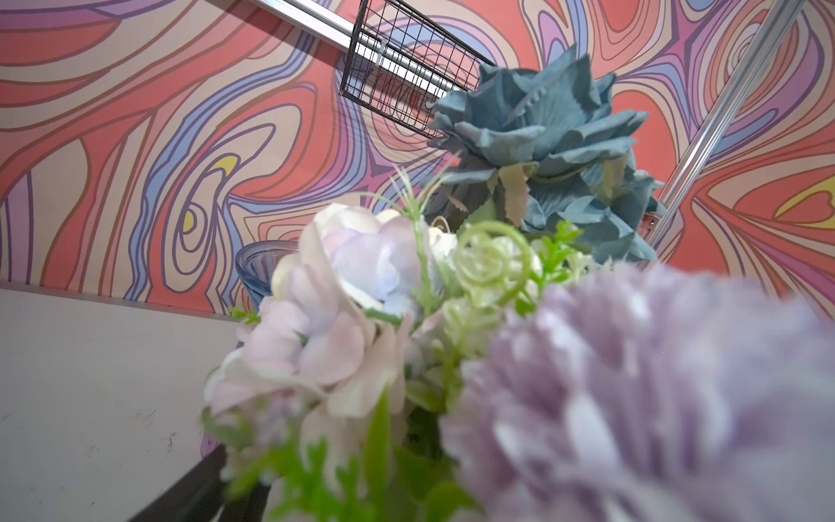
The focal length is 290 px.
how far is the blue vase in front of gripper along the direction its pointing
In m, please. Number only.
0.178
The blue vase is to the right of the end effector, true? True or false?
false
